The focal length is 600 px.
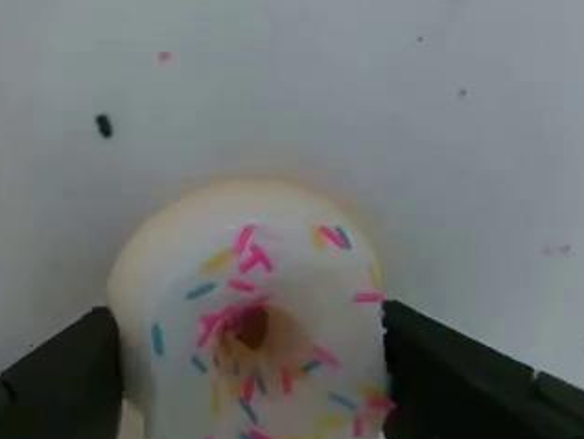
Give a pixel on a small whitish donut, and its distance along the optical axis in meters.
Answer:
(251, 336), 0.095 meters

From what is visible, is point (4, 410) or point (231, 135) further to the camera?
point (231, 135)

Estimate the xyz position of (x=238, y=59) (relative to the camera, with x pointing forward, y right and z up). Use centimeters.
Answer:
(9.3, -0.9, 2.5)

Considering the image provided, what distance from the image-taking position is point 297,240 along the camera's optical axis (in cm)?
8.7

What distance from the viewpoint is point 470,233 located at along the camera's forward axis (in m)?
0.11

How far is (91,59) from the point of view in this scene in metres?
0.09

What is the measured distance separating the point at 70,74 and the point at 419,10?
5.5 centimetres

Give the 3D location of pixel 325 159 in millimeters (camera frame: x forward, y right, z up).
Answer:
(101, 5, 10)

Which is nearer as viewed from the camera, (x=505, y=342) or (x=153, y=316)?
(x=153, y=316)

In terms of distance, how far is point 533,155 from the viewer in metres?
0.11

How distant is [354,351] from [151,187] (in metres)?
0.04

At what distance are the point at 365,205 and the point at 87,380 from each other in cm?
5.4

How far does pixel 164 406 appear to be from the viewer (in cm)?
8.7

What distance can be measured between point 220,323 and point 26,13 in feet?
0.18

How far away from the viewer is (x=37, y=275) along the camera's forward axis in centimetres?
9.4

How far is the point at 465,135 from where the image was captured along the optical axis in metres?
0.10

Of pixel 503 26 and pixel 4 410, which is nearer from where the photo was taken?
pixel 4 410

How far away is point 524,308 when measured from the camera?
0.12m
